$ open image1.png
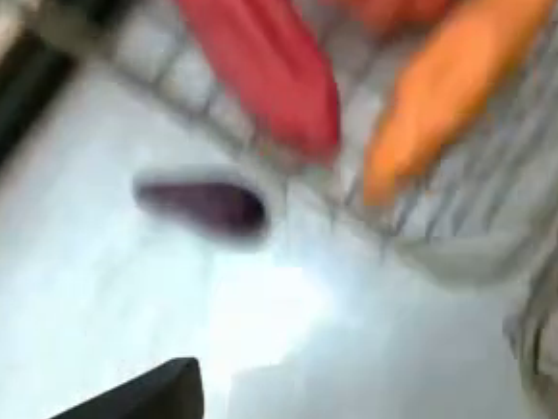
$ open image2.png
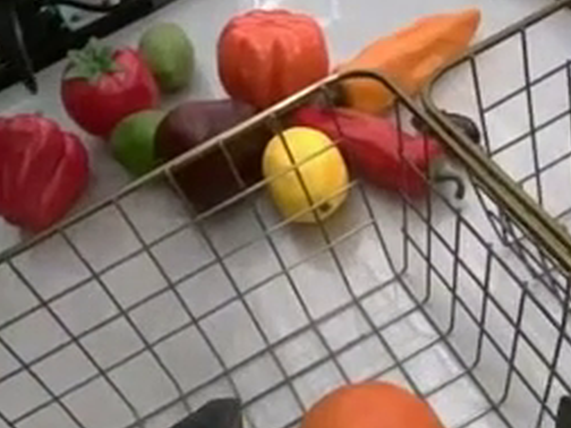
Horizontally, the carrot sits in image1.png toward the right.
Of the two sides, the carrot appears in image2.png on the right.
